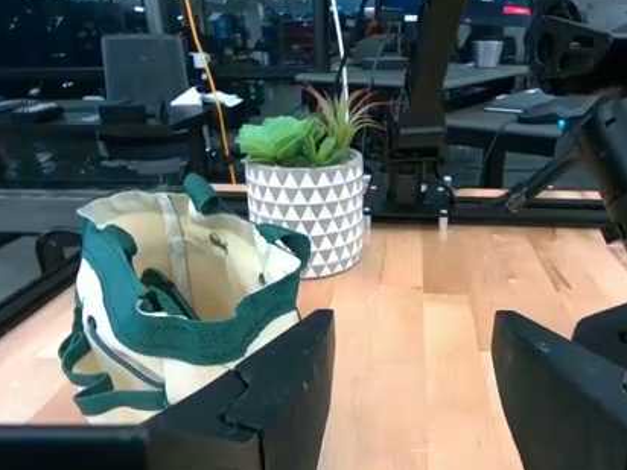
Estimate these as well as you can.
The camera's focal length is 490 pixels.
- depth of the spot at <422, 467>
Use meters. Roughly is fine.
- about 0.30 meters
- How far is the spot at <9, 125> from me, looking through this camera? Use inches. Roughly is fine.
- about 82 inches
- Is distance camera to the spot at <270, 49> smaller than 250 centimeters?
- no
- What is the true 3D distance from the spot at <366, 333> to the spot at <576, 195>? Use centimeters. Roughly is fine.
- about 51 centimeters
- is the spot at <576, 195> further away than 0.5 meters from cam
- yes
